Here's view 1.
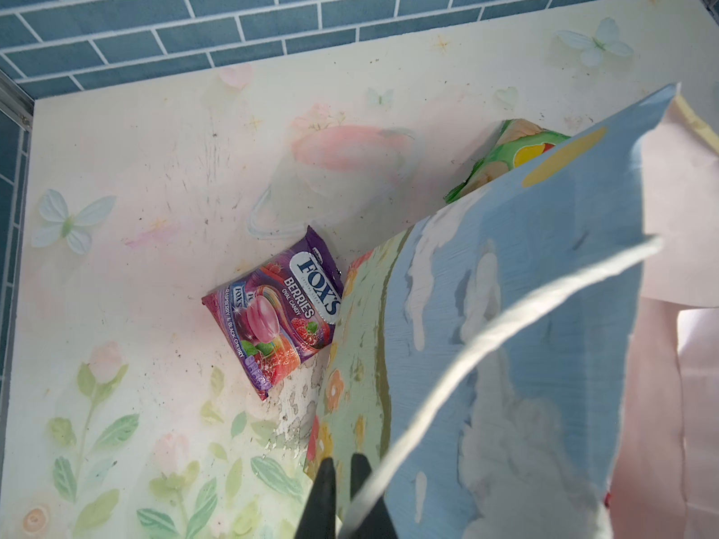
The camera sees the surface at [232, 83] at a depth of 48.5 centimeters.
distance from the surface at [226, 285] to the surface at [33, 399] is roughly 25.0 centimeters
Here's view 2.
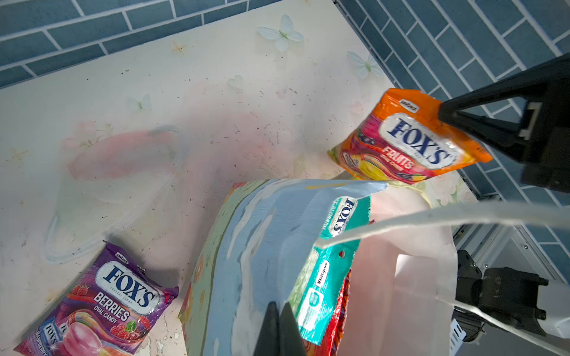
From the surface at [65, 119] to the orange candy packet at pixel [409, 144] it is 52.9 centimeters.
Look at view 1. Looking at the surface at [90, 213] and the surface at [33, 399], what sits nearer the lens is the surface at [33, 399].
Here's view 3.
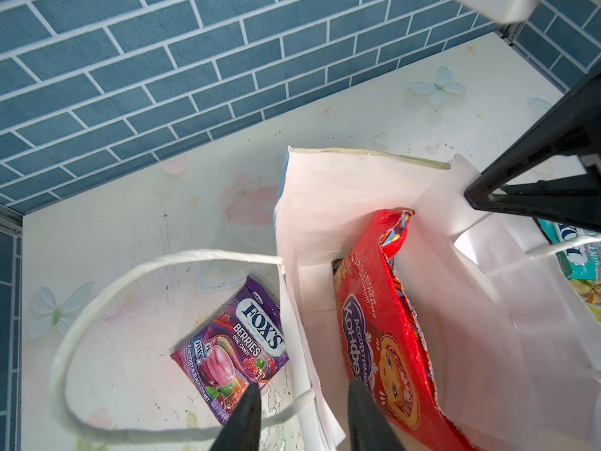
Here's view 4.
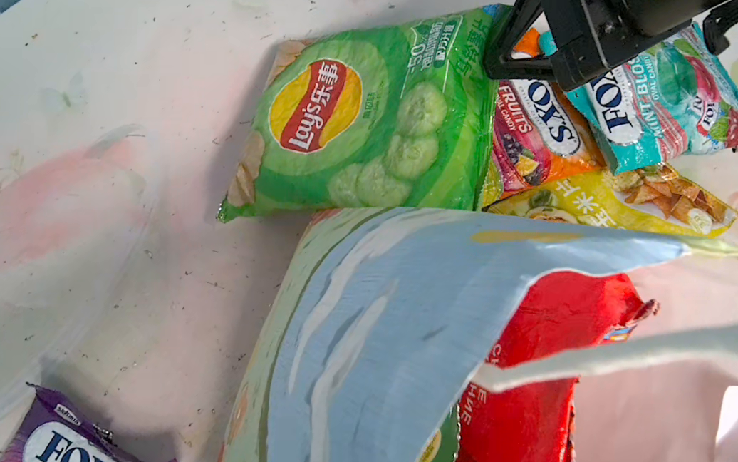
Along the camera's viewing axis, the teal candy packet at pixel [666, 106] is 37.1 centimeters out.
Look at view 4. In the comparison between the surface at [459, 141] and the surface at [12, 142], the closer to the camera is the surface at [459, 141].
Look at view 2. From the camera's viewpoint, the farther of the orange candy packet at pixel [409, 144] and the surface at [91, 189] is the surface at [91, 189].
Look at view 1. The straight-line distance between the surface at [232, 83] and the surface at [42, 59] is 27.9 centimeters.
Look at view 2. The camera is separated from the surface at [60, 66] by 37.1 centimeters.
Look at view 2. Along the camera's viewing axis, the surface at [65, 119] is 34.1 centimeters out.
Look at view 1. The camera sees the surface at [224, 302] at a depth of 34.4 centimeters.
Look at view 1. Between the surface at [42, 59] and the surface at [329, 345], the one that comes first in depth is the surface at [329, 345].
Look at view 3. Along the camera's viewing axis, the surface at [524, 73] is 56.7 centimeters out.
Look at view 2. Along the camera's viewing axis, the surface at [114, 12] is 35.7 centimeters out.
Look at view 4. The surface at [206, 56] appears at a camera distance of 44.8 centimeters.
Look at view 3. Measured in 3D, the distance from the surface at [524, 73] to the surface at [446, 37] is 18.6 centimeters.
